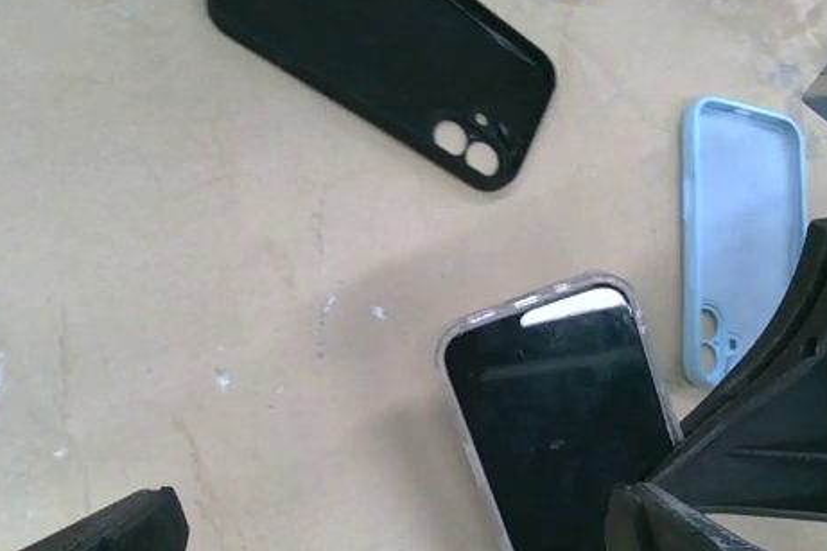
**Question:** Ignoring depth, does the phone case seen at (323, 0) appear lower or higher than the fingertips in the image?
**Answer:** higher

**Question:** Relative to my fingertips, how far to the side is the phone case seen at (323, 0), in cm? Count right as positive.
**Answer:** -4.1

